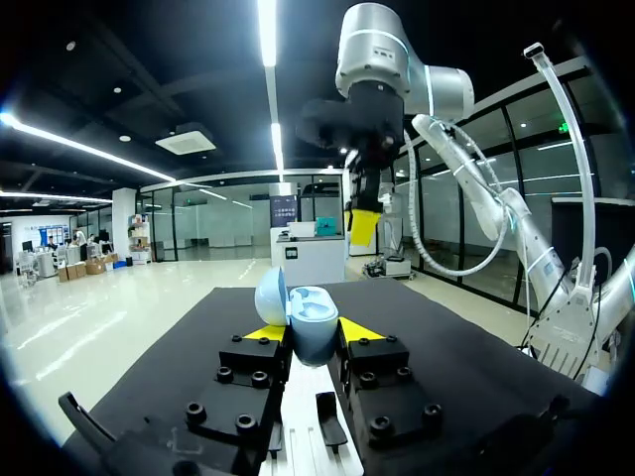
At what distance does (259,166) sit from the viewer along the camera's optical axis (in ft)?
16.825

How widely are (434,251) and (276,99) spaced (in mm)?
3333

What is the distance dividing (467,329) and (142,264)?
623.3cm

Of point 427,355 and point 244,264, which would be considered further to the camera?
point 244,264

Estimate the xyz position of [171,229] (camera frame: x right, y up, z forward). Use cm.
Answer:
(-408.5, 33.0, 466.3)

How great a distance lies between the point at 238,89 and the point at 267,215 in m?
3.291

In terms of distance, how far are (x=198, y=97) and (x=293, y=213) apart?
310.7 cm

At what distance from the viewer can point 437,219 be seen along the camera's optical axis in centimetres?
305.0

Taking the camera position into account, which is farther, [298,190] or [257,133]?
[298,190]

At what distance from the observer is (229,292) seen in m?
0.681

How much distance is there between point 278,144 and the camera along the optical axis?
3652 millimetres

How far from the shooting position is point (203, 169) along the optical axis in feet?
15.571

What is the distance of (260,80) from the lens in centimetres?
206.8

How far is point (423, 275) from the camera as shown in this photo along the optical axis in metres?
3.197

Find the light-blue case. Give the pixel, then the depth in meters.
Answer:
(306, 321), 0.099 meters

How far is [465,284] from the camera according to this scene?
2.315 m

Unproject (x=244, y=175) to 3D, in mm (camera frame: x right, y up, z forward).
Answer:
(-1982, 1741, 5022)

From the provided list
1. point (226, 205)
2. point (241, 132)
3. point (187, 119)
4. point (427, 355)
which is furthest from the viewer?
point (226, 205)
